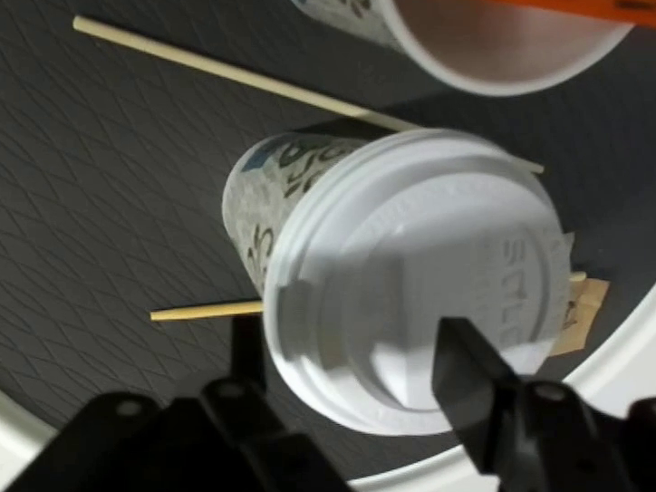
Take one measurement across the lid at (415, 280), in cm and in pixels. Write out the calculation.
Actual span ≈ 8.5 cm
Edges: (281, 373), (544, 192)
Span in the image = √((544 − 281)² + (373 − 192)²) = 319 px
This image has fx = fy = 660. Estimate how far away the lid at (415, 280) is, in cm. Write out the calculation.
Distance from the camera = focal length × actual span / span in the image = 660 × 8.5 / 319 = 17.6 cm
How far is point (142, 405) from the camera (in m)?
0.12
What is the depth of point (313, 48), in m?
0.27
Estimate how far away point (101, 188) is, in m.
0.27
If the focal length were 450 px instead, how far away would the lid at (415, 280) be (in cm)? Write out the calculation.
Distance from the camera = focal length × actual span / span in the image = 450 × 8.5 / 319 = 12.0 cm
